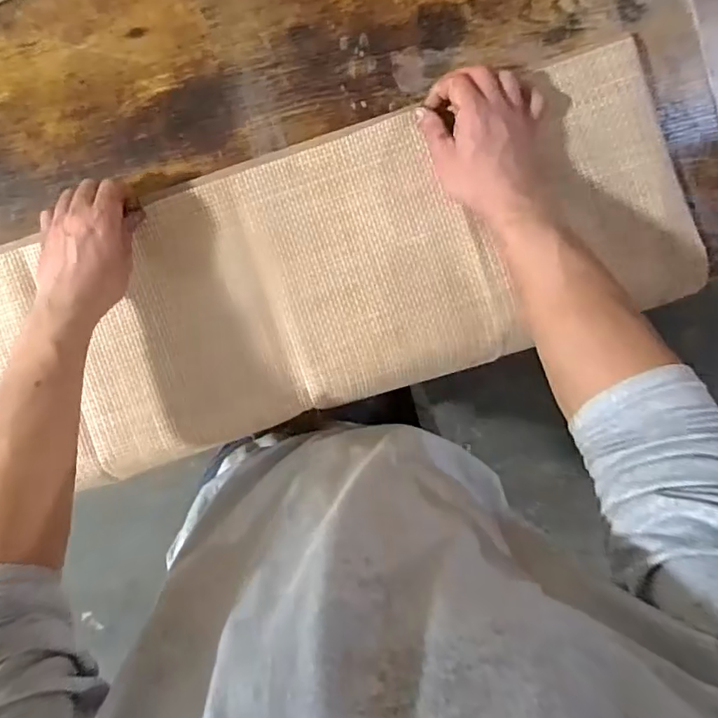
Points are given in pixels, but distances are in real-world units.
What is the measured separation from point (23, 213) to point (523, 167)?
47.1cm

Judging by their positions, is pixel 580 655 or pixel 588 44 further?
pixel 588 44

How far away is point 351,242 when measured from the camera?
542 mm

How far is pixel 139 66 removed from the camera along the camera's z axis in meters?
0.485

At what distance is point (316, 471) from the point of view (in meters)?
0.487

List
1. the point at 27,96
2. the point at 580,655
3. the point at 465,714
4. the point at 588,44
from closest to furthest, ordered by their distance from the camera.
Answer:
the point at 465,714 → the point at 580,655 → the point at 27,96 → the point at 588,44

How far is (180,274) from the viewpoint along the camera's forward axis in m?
0.512

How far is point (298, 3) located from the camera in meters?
0.506

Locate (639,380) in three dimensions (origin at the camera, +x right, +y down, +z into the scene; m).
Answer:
(0.181, 0.009, 0.416)

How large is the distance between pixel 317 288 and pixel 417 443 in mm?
183

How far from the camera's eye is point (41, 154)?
1.588 ft

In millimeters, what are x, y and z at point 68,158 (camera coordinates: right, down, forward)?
(-286, -197, 487)

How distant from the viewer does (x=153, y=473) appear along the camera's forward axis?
139.4cm

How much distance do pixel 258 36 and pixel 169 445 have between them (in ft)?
1.340

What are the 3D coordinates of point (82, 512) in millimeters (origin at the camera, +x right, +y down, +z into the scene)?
(-683, 366, 1311)

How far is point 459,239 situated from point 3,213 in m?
0.446

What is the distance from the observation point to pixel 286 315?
539 mm

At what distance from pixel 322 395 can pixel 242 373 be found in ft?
0.266

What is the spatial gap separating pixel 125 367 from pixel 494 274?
14.56 inches

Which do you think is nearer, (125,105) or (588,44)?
(125,105)

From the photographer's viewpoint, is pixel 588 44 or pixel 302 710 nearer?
pixel 302 710

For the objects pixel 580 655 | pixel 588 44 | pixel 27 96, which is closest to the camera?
pixel 580 655

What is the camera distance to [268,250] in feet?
1.721
